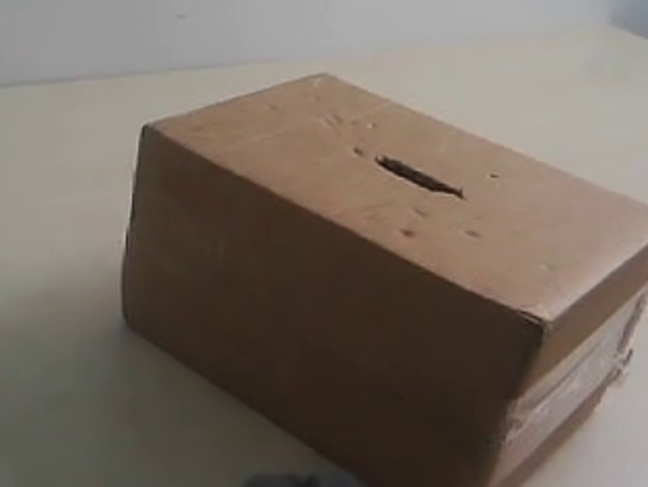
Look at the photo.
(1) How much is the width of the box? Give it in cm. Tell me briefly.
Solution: 22.6 cm
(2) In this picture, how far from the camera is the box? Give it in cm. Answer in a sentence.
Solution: I'd say 37.1 cm.
